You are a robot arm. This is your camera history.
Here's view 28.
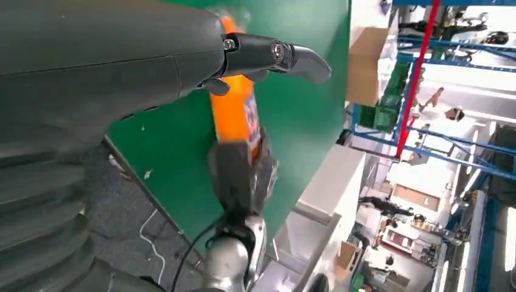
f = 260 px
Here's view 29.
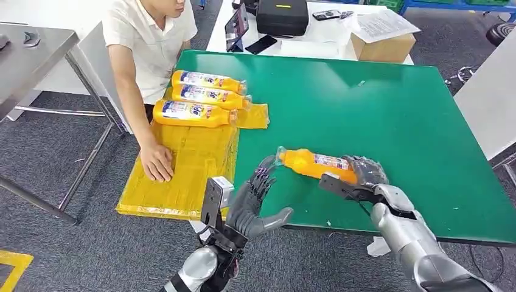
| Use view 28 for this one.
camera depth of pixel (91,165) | 99.8 centimetres. |
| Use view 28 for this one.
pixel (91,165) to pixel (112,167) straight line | 7.7 centimetres. |
